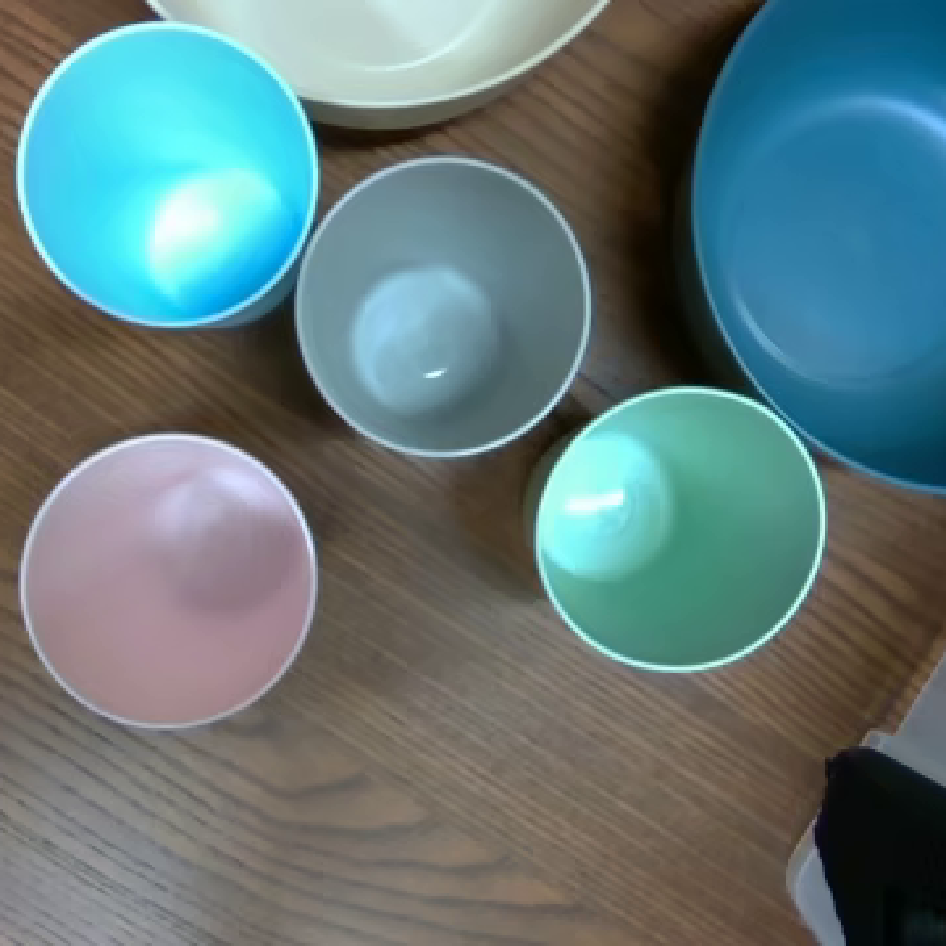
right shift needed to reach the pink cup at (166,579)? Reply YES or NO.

NO

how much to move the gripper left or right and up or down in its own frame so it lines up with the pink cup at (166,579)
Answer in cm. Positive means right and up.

[-8.4, -8.8]

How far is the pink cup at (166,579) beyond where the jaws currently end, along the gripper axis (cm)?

17.7

